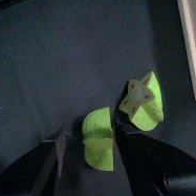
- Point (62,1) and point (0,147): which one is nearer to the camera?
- Point (0,147)
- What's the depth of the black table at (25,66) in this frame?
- 0.197 metres
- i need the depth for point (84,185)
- 0.206 metres
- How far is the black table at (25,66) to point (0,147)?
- 0.079 metres
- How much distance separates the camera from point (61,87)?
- 0.207 metres
